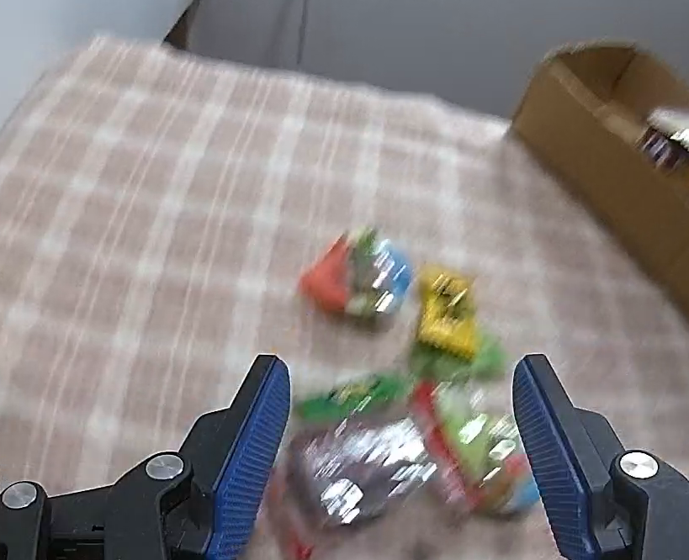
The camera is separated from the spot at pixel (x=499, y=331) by 0.244 m.
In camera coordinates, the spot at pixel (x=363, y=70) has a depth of 0.749 m.
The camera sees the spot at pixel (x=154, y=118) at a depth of 0.276 m.
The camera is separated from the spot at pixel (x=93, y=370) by 0.190 m.
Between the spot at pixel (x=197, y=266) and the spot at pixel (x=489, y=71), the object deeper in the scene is the spot at pixel (x=489, y=71).
